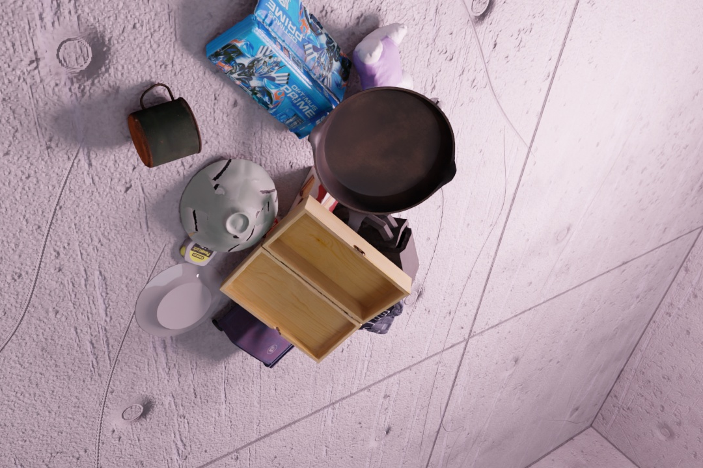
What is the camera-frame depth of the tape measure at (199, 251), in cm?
105.6
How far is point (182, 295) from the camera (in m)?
1.097
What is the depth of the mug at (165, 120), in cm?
85.6
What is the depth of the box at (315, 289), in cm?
108.4
